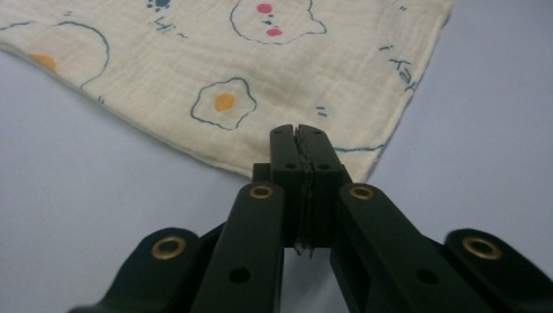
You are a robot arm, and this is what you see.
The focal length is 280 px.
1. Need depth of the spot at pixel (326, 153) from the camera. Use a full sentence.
The distance from the camera to the spot at pixel (326, 153) comes out to 0.090 metres.
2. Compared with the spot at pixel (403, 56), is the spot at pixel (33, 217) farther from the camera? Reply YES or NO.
NO.
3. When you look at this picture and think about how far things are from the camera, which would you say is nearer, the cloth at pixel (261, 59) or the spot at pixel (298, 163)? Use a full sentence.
When the cloth at pixel (261, 59) and the spot at pixel (298, 163) are compared by distance to the camera, the closer is the spot at pixel (298, 163).
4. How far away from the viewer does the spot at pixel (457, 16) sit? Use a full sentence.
The spot at pixel (457, 16) sits 0.166 metres from the camera.
